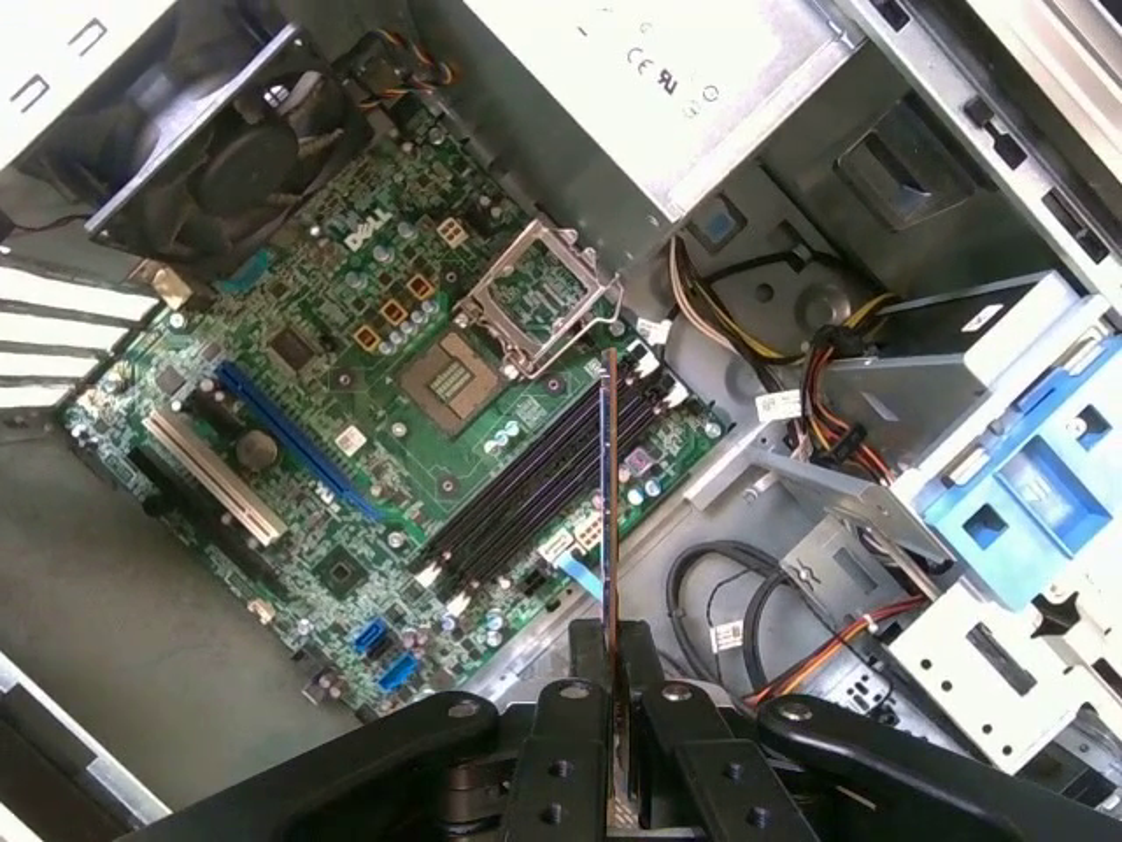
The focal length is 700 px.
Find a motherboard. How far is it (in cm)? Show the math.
Position in the image: (360, 430)
Edge pixels: (227, 582), (582, 252)
Span in the image = √((582 − 227)² + (582 − 252)²) = 485 px
Actual span ≈ 24.7 cm
Depth = focal length × actual span ÷ span in the image = 700 × 24.7 ÷ 485 = 35.6 cm
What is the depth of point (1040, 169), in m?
0.204
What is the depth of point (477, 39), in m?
0.222
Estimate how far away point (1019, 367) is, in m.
0.213
